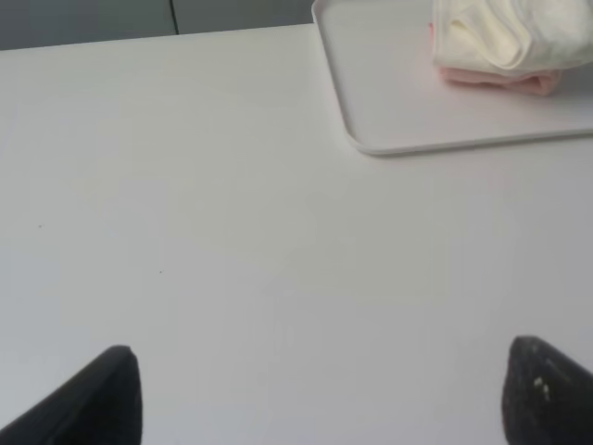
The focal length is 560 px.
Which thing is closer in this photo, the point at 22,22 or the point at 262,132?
the point at 262,132

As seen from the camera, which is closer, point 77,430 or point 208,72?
point 77,430

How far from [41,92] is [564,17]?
51.2 centimetres

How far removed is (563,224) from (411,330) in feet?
0.56

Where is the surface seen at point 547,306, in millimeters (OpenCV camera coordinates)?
(187, 65, 423)

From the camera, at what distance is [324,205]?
0.48 metres

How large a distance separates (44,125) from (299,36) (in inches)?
11.44

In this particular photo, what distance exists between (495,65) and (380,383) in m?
0.32

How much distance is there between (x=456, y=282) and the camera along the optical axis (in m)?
0.43

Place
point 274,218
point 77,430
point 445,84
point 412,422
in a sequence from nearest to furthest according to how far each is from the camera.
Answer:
point 77,430, point 412,422, point 274,218, point 445,84

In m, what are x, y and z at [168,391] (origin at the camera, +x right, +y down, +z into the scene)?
(-0.084, 0.114, 0.376)

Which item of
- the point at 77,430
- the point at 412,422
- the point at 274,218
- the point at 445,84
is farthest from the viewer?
the point at 445,84

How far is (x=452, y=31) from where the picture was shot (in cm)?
56.0

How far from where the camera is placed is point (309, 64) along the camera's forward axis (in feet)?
2.01

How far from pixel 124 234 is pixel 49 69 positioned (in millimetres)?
249

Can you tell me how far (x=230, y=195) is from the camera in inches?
19.26

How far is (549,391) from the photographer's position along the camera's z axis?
0.296 feet

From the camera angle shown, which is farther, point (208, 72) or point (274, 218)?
point (208, 72)

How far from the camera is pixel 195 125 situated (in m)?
0.55

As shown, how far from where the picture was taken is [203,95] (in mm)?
576

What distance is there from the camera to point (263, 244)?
0.46 meters

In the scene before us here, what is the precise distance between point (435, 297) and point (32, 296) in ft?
0.98

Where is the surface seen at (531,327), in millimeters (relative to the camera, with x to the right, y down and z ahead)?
(170, 78, 411)
